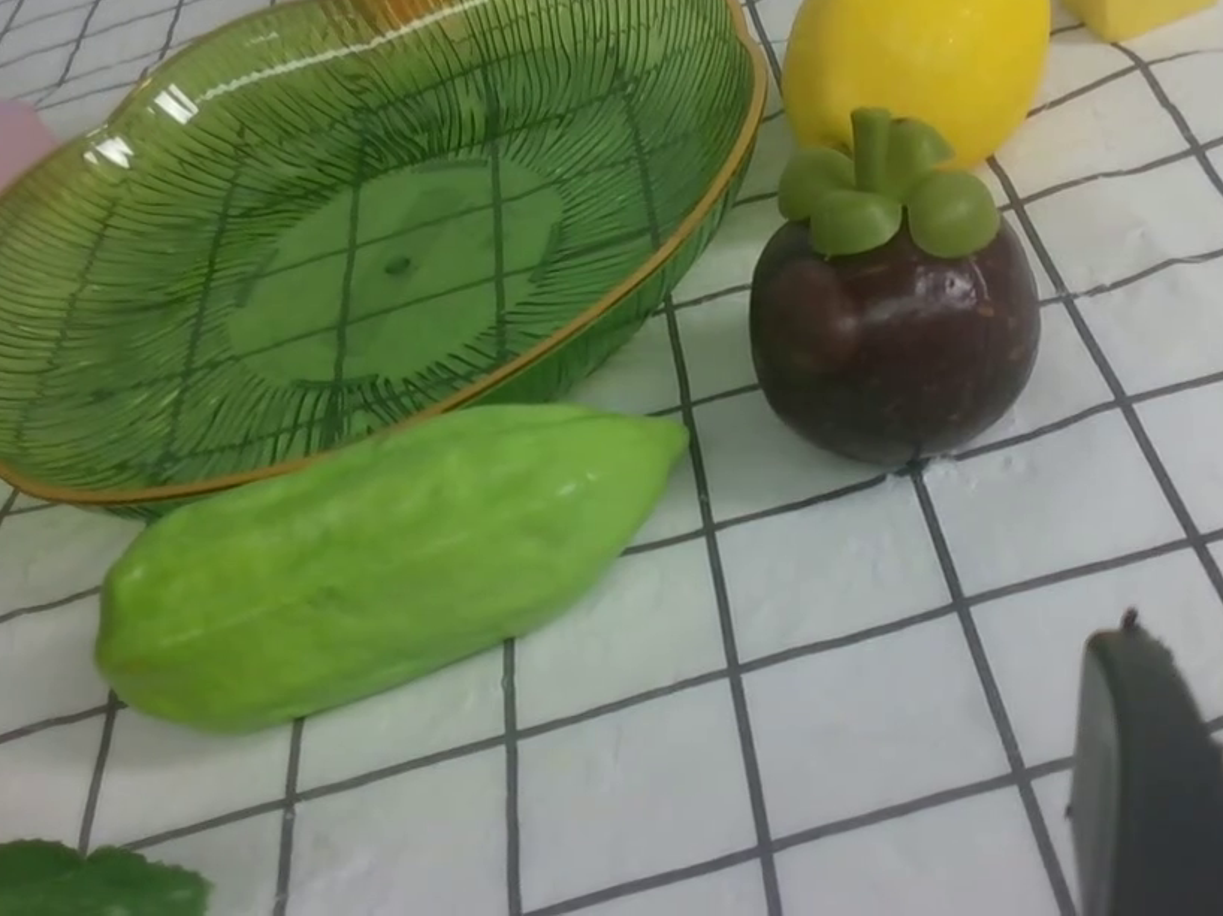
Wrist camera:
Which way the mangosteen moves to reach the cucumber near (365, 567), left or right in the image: left.
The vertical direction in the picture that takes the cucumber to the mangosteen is up.
